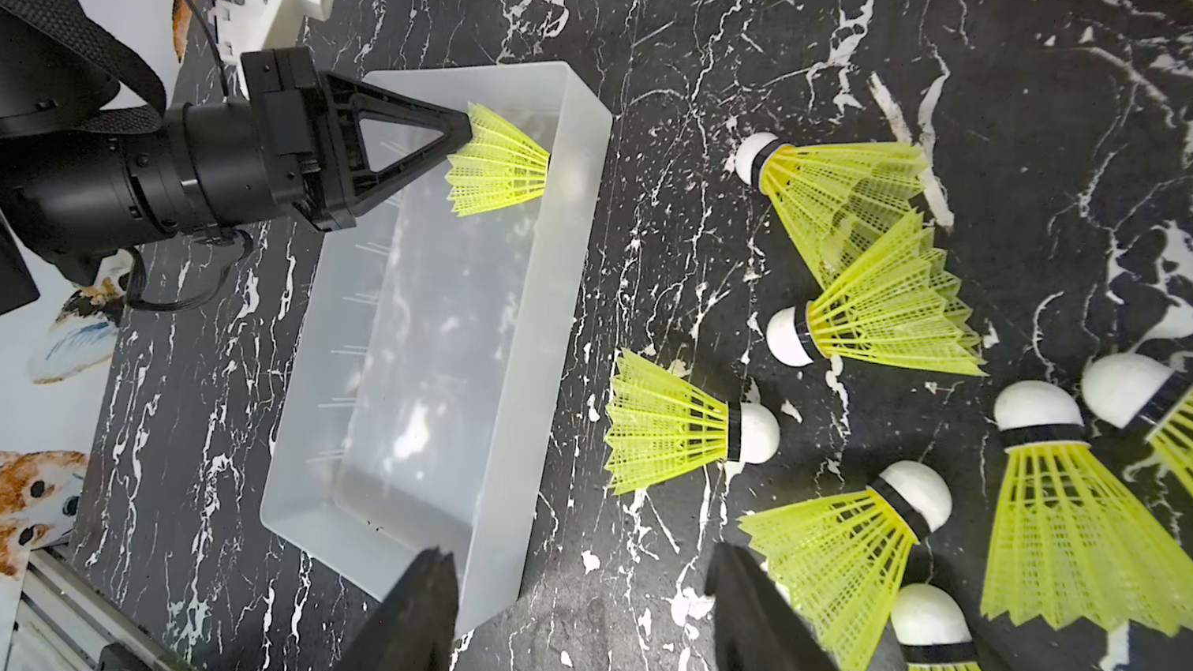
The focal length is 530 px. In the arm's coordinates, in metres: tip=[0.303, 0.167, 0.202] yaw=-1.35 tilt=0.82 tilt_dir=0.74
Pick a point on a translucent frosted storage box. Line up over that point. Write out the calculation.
Translucent frosted storage box: at (553, 300)
Where the gripper would land: (771, 467)
Error right in the picture: about -0.109 m
Error up in the picture: about 0.083 m
Picture right, in the arm's axes = (cos(yaw), sin(yaw)) = (cos(-1.35), sin(-1.35)) = (0.219, -0.976)
Picture up, in the arm's axes = (-sin(yaw), cos(yaw)) = (0.976, 0.219)
Move = error right * picture right + error up * picture up = -0.109 * (0.219, -0.976) + 0.083 * (0.976, 0.219) = (0.057, 0.125) m
Goal = tip + move = (0.303, 0.167) + (0.057, 0.125) = (0.360, 0.292) m
Length of the move = sqrt(0.057^2 + 0.125^2) = 0.137 m
Lined up before the move (within 0.02 m)? 0.137 >= 0.02, so no
